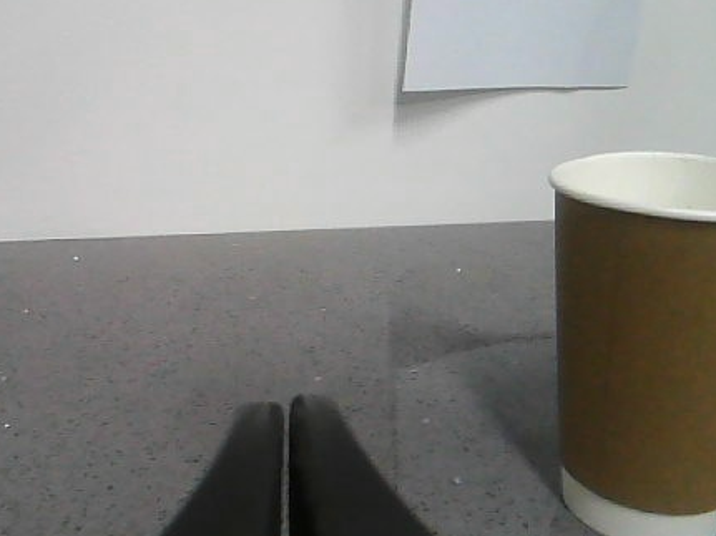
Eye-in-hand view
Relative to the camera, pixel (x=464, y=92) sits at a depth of 0.677 meters.
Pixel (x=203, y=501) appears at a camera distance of 0.086 meters.
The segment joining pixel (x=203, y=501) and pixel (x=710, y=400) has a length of 0.241 meters.
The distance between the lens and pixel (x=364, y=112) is 0.669 meters.
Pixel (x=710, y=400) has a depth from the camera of 0.286 meters.
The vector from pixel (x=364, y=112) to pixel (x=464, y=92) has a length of 0.083 meters.
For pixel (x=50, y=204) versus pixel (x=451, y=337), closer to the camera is pixel (x=451, y=337).
